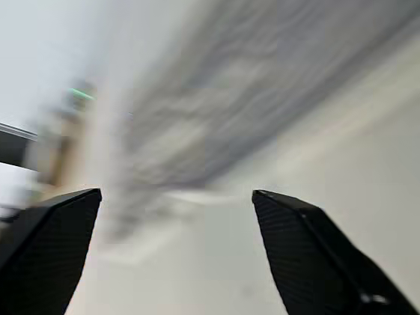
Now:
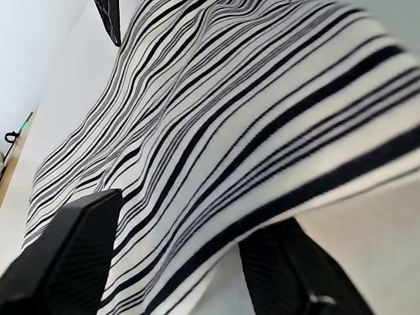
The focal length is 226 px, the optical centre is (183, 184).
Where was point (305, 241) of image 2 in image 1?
on the gripper
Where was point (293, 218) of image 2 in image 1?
moved
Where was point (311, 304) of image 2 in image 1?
on the gripper
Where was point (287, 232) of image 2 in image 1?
on the gripper
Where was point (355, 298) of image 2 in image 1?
on the gripper
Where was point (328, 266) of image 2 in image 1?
on the gripper
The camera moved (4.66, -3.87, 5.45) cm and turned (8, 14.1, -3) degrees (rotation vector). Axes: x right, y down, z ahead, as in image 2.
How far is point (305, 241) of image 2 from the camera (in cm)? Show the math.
In image 1: it moves with the camera, so can't triangulate
Depth by eye ≈ 6.4 cm
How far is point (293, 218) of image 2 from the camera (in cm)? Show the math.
In image 1: it moved, so can't triangulate
Depth by eye ≈ 7.3 cm
